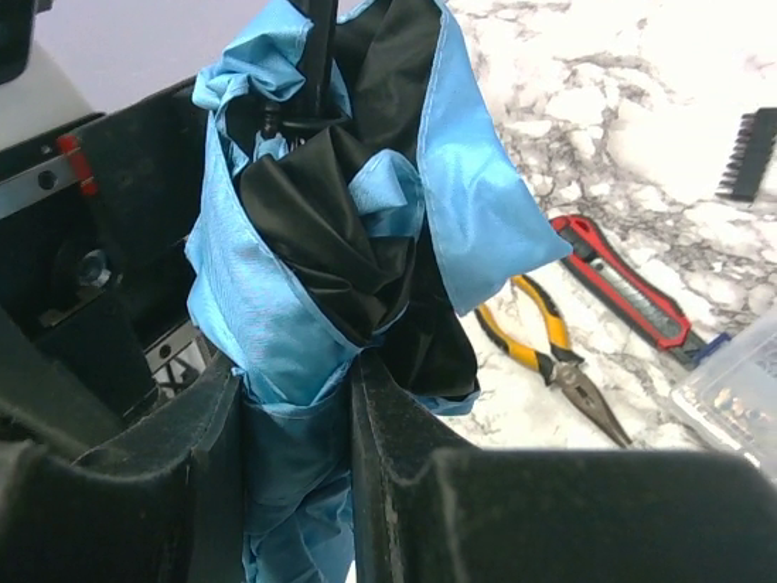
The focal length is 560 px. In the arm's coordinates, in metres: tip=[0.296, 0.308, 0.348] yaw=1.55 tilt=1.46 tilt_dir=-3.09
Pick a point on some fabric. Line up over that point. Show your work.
Fabric: pixel (341, 245)
Where the gripper would land: (598, 515)
Error right in the image ~ 0.043 m (as if seen from straight overhead; perspective puts the point's pixel left of the landing spot)
Error up in the image ~ -0.011 m (as if seen from straight overhead; perspective puts the point's pixel above the landing spot)
Image right, in the arm's axes = (cos(yaw), sin(yaw)) = (cos(1.55), sin(1.55)) = (0.021, 1.000)
Image up, in the arm's axes = (-sin(yaw), cos(yaw)) = (-1.000, 0.021)
Move = error right * image right + error up * image up = 0.043 * (0.021, 1.000) + (-0.011) * (-1.000, 0.021) = (0.012, 0.043) m
Goal = tip + move = (0.296, 0.308) + (0.012, 0.043) = (0.308, 0.351) m
Length of the move = sqrt(0.012**2 + 0.043**2) = 0.045 m
Already lined up (within 0.02 m)? 0.045 >= 0.02, so no
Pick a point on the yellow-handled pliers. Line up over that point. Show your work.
Yellow-handled pliers: pixel (558, 367)
Where the gripper would land: (598, 515)
Error right in the image ~ 0.001 m
Error up in the image ~ 0.104 m
Image right, in the arm's axes = (cos(yaw), sin(yaw)) = (cos(1.55), sin(1.55)) = (0.021, 1.000)
Image up, in the arm's axes = (-sin(yaw), cos(yaw)) = (-1.000, 0.021)
Move = error right * image right + error up * image up = 0.001 * (0.021, 1.000) + 0.104 * (-1.000, 0.021) = (-0.104, 0.003) m
Goal = tip + move = (0.296, 0.308) + (-0.104, 0.003) = (0.192, 0.311) m
Length of the move = sqrt((-0.104)**2 + 0.003**2) = 0.104 m
Already lined up (within 0.02 m)? 0.104 >= 0.02, so no
